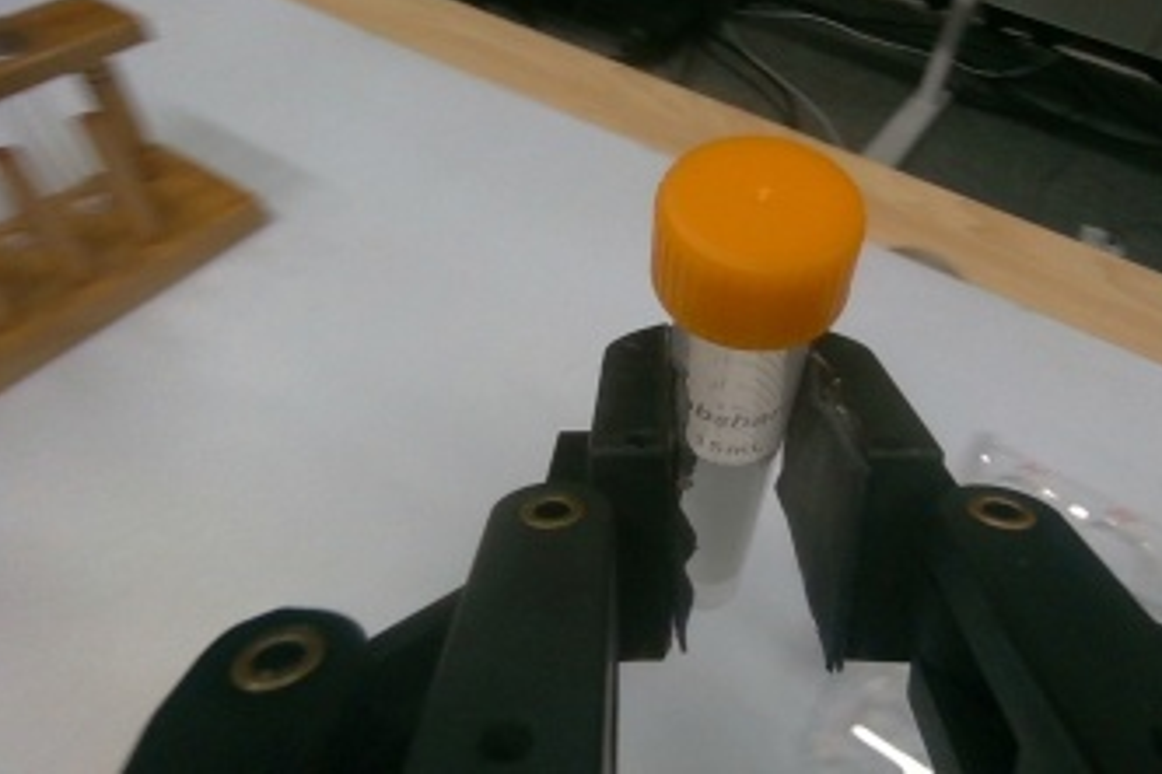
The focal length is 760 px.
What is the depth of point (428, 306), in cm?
31.8
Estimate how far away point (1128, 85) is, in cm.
179.4
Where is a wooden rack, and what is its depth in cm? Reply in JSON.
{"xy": [26, 281], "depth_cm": 28.6}
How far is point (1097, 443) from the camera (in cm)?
30.0
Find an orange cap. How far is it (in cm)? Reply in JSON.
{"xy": [757, 211], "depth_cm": 5.9}
